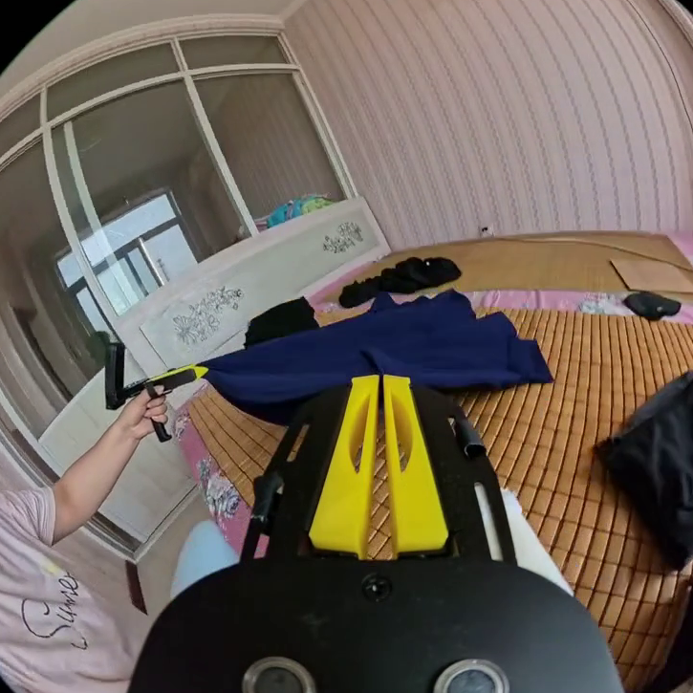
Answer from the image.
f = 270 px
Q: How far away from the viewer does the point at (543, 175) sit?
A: 123 cm.
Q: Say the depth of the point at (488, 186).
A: 153 cm.
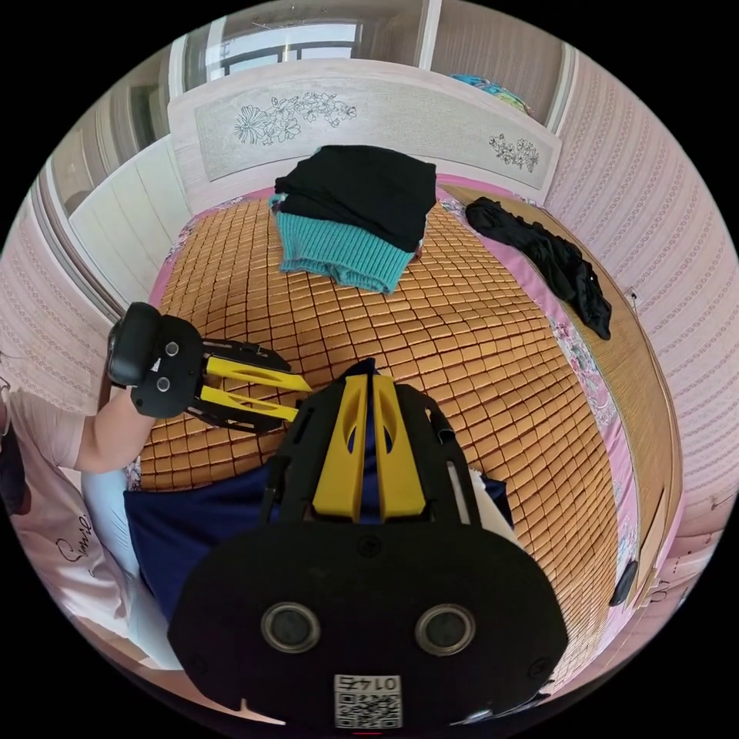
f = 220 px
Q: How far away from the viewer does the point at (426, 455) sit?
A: 7 cm.
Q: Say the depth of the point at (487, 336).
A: 35 cm.
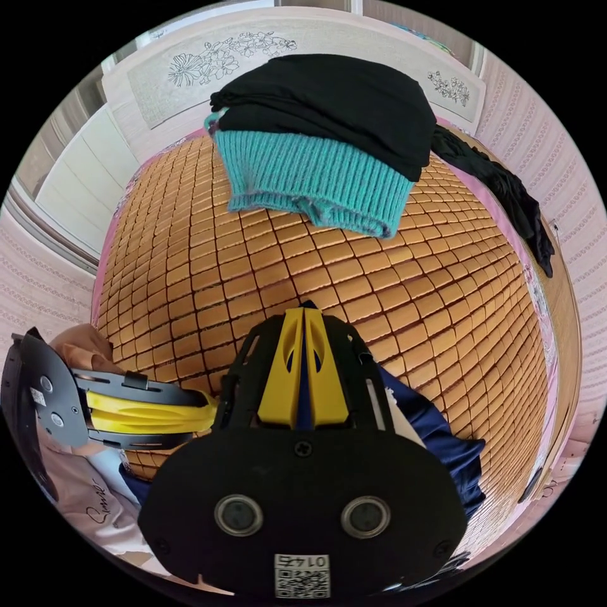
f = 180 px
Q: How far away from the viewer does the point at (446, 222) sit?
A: 23 cm.
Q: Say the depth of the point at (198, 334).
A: 19 cm.
